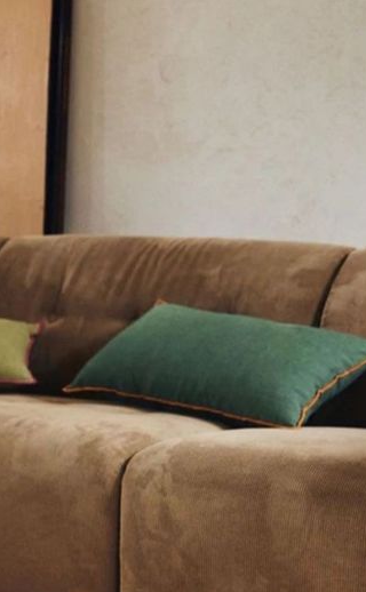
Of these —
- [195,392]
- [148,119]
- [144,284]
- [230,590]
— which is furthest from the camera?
[148,119]

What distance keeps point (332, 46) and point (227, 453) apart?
179 centimetres

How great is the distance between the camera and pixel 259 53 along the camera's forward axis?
4.22 m

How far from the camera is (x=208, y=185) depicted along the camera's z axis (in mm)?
4301

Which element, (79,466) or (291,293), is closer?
(79,466)

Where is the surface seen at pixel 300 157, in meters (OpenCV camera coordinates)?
(0.32, -0.37, 4.13)

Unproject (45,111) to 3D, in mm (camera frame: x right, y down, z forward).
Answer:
(-408, -544, 4522)

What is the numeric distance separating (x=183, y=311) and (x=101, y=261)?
51 cm

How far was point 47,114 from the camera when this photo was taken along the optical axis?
14.8 ft

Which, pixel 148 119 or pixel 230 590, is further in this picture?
pixel 148 119

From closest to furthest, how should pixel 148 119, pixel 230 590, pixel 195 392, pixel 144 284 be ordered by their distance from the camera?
pixel 230 590 → pixel 195 392 → pixel 144 284 → pixel 148 119

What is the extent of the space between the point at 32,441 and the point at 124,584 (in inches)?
13.9

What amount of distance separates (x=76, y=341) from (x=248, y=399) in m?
0.78

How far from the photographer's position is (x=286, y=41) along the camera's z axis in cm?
417

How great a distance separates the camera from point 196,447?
104 inches

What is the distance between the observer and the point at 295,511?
2.46 meters

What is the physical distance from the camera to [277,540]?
2.47m

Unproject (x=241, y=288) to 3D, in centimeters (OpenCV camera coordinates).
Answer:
(14, -2, 351)

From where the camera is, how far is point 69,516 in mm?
2749

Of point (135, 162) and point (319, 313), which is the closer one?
point (319, 313)

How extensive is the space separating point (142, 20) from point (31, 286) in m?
0.98

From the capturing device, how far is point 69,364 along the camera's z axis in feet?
12.0

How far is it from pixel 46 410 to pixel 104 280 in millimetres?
773
